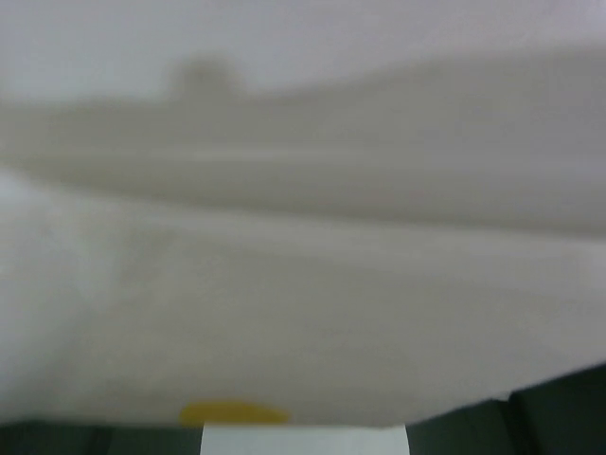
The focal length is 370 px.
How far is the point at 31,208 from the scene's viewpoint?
13.1 cm

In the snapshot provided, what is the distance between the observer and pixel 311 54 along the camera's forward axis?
0.17 meters

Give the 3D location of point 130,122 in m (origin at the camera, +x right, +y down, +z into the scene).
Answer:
(-0.064, -0.038, 0.138)

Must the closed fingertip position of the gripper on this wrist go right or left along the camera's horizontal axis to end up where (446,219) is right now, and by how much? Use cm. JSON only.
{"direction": "right", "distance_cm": 7.0}

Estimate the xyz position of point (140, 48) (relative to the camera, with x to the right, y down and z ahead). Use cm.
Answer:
(-6.1, -6.7, 14.0)

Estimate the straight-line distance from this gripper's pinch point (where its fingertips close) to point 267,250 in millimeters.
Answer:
16

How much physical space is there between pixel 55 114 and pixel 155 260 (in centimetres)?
6.2

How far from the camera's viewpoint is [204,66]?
0.15 metres

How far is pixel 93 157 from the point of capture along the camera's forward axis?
0.438ft

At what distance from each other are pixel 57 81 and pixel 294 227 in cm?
10.1

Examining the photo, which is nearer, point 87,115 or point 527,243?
point 87,115

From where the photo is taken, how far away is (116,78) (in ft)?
0.45

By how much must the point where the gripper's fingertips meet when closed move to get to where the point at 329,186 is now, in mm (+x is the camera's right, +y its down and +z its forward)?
(12, -34, 10)

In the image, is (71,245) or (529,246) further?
(529,246)

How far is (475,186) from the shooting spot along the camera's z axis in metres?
0.18

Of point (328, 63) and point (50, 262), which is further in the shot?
point (328, 63)

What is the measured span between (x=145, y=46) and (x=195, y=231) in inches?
2.85

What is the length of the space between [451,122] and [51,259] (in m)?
0.18

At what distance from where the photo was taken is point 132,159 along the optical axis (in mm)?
137

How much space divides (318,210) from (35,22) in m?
0.12

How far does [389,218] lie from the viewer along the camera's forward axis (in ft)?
0.55

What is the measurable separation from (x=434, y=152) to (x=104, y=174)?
0.14 m

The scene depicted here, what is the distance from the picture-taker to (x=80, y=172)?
0.13 metres

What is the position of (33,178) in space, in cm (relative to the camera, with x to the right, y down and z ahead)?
(-9.4, -1.6, 13.0)
